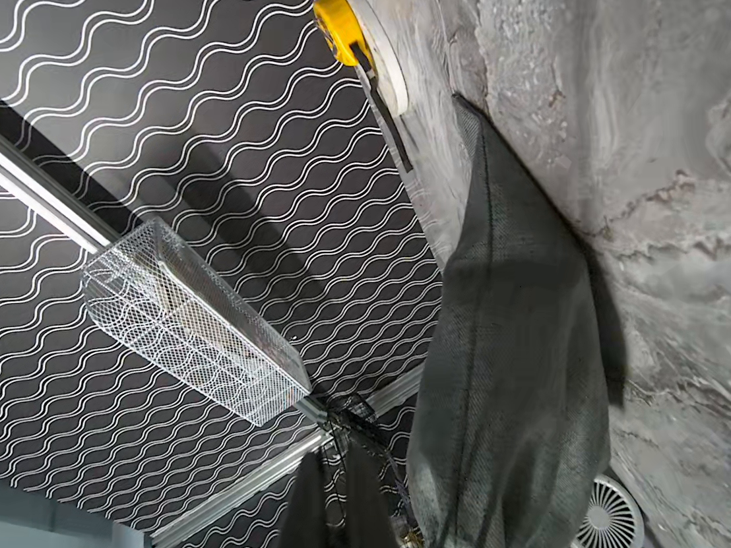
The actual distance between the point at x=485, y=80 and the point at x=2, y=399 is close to 91 cm.
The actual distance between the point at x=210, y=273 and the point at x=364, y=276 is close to 32 cm.
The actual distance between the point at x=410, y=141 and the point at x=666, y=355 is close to 31 cm.
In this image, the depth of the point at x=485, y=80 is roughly 22 cm.
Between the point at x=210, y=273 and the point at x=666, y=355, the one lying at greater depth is the point at x=210, y=273.
